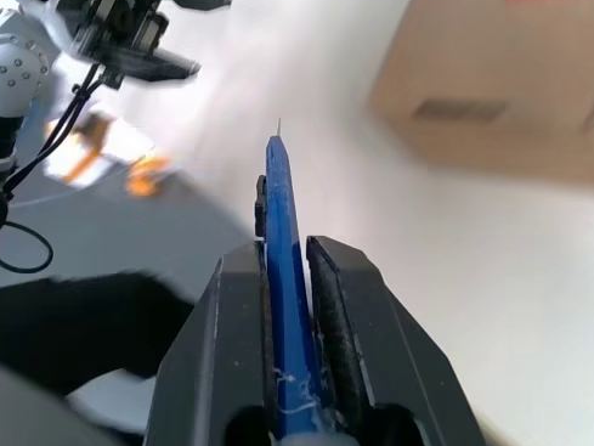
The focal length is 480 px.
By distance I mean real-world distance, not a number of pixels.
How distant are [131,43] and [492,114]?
233mm

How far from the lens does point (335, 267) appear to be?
77 millimetres

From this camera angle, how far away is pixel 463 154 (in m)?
0.24

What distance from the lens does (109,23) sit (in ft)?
0.98

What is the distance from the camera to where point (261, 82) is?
0.38 metres

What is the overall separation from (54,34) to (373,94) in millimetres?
213

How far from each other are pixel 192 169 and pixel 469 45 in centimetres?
25.4

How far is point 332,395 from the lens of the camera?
0.217 feet

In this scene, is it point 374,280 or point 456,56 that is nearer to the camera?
point 374,280

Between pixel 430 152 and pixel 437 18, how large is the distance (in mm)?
64

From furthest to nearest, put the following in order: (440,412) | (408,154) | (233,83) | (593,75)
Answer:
1. (233,83)
2. (408,154)
3. (593,75)
4. (440,412)

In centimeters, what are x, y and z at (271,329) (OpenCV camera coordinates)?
(-0.4, 1.5, 6.8)

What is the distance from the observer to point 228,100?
1.316 ft

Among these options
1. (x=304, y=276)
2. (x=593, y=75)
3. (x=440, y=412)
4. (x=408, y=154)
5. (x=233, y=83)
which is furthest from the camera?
(x=233, y=83)

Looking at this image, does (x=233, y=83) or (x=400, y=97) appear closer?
(x=400, y=97)

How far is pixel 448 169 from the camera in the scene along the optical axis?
258 mm

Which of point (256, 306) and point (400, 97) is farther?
point (400, 97)

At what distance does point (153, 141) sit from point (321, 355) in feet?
1.38

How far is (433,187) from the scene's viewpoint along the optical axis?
26.0 centimetres

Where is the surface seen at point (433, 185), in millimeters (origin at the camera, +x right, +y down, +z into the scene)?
(72, -20, 260)

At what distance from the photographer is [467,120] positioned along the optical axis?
0.676ft

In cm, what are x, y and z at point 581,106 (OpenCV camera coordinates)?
(9.8, -4.1, 17.1)

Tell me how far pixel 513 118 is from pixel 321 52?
0.19 meters
